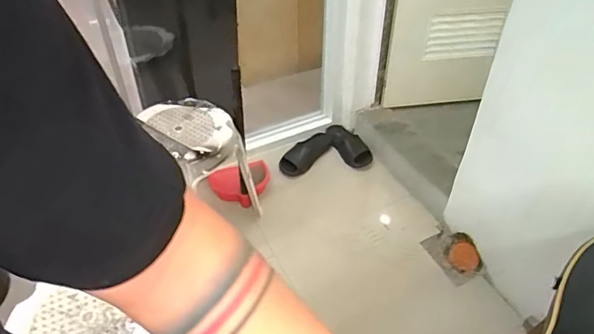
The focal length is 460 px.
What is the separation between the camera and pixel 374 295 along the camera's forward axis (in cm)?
147.5

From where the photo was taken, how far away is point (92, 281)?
12.02 inches

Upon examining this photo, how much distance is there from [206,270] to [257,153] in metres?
1.53

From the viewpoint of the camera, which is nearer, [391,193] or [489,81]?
[489,81]

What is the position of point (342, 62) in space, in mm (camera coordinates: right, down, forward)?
(210, -488, 2106)

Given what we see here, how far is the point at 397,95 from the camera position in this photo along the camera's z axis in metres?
1.87

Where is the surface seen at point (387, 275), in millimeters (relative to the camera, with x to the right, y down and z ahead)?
(296, 356, 1497)

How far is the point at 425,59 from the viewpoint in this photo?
5.814 ft

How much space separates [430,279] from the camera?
1.45 m

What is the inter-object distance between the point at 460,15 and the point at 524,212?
0.75 m

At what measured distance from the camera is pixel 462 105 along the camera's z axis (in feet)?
5.98

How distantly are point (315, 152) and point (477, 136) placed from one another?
2.135ft

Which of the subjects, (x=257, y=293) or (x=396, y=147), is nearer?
(x=257, y=293)

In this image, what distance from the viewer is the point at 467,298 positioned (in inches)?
54.60

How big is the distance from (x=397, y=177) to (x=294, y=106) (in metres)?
0.68

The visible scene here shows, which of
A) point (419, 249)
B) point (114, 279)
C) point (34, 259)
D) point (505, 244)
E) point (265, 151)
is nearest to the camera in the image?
point (34, 259)

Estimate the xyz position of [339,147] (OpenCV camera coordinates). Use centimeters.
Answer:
(17.9, -8.1, 189.4)

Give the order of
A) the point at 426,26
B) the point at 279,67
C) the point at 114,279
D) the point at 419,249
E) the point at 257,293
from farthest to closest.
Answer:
the point at 279,67
the point at 426,26
the point at 419,249
the point at 257,293
the point at 114,279

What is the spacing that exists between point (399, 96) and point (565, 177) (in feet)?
2.72

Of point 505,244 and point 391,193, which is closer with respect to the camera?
point 505,244

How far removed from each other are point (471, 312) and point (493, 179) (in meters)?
0.41

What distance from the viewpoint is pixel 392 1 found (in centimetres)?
166.8

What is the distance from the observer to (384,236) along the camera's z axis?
1.59 metres
